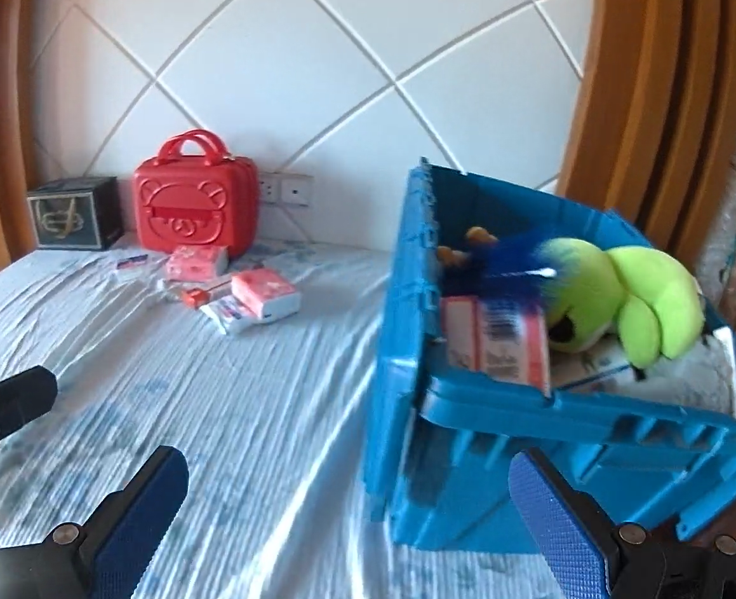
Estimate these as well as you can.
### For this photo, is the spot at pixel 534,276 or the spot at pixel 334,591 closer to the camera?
the spot at pixel 534,276

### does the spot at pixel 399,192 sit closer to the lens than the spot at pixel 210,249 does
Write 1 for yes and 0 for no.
0

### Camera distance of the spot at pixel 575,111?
76.2 centimetres

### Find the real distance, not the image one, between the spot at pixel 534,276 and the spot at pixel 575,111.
75.0 centimetres

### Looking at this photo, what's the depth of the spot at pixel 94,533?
5.7 centimetres

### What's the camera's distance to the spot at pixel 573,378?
31.4 centimetres

